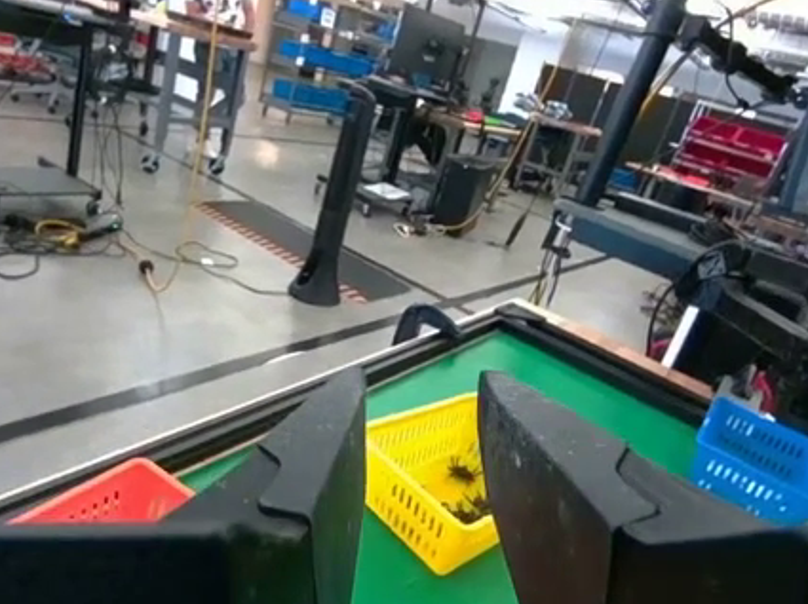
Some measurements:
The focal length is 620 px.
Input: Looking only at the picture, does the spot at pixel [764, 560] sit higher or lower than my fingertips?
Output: In the picture, the spot at pixel [764, 560] appears lower than the fingertips.
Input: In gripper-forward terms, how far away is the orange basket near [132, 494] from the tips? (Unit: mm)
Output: 188 mm.
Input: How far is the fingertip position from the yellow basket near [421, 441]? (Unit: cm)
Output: Approximately 40.0 cm.
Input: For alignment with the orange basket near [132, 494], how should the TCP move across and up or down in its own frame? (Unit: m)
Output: It's 0.144 m left and 0.171 m down in the gripper's frame.
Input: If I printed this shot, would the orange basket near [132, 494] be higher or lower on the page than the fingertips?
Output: In the shot, the orange basket near [132, 494] appears lower than the fingertips.
